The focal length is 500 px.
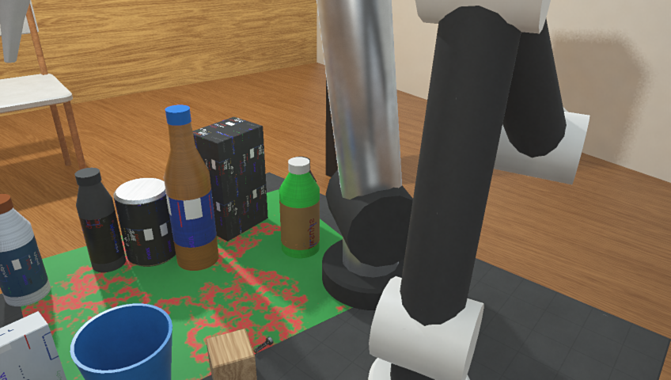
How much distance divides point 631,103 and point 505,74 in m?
2.536

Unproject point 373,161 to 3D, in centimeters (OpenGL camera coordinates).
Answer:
(4.3, 3.3, -56.5)

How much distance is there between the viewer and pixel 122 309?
20.02 inches

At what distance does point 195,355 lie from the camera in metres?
0.570

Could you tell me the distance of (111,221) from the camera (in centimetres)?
67.9

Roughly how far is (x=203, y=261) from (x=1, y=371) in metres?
0.274

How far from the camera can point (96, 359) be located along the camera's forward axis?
496mm

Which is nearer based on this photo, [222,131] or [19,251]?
[19,251]

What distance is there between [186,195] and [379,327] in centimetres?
33.3

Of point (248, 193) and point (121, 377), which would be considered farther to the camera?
point (248, 193)

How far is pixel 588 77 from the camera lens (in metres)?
2.609

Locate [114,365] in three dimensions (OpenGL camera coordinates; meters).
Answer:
(-0.230, -0.183, -0.518)

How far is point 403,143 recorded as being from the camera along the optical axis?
2822 millimetres

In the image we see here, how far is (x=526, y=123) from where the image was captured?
483mm

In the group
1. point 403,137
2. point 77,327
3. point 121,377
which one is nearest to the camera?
point 121,377

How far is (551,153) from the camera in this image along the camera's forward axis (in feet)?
1.754

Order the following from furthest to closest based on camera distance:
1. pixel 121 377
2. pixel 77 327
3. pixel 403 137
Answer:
pixel 403 137 > pixel 77 327 > pixel 121 377

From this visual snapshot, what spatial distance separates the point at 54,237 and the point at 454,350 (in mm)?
1928

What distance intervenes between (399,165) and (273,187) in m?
0.391

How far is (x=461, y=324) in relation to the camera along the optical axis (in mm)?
428

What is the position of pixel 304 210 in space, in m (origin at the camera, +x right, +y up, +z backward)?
(-0.044, -0.029, -0.702)

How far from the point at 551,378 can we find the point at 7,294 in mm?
665
